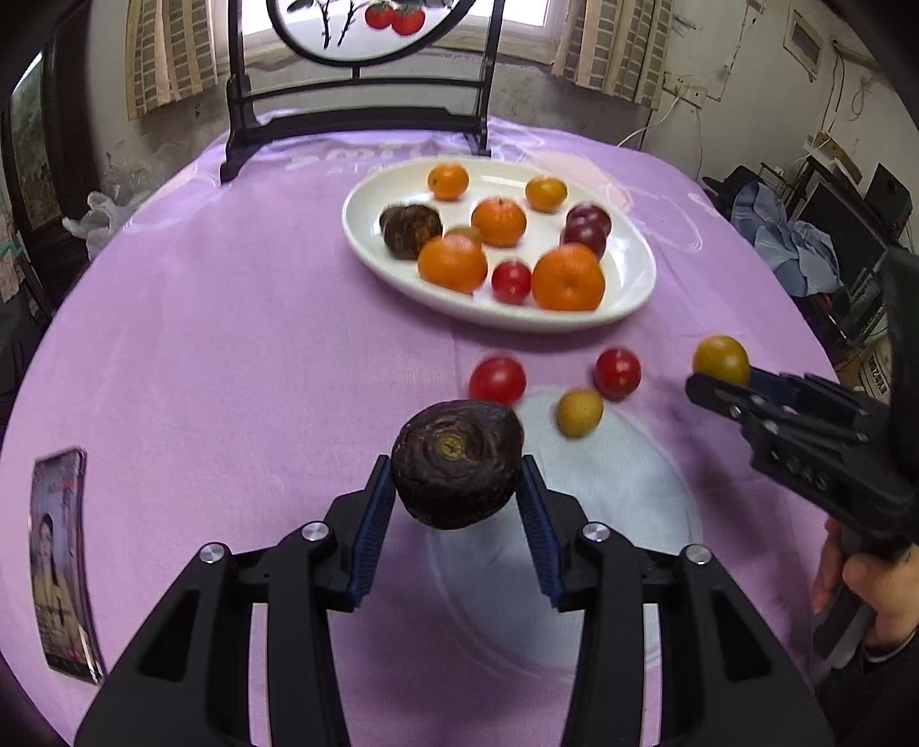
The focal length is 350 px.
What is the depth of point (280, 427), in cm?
17.1
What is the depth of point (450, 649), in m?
0.12
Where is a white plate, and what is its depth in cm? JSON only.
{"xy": [630, 268], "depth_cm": 26.1}
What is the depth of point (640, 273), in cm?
24.6
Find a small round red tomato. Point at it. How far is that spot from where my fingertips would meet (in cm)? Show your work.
Where the fingertips would meet: at (453, 470), depth ≈ 13.1 cm
Small round red tomato: at (499, 380), depth ≈ 17.7 cm
Forward = object depth − fingertip depth = 17.7 − 13.1 = 4.6 cm
Right of the fingertips ≈ 2.3 cm
Down from the fingertips ≈ -3.4 cm
Distance = √(forward² + right² + down²) = √(4.6² + 2.3² + (-3.4)²) = 6.2 cm
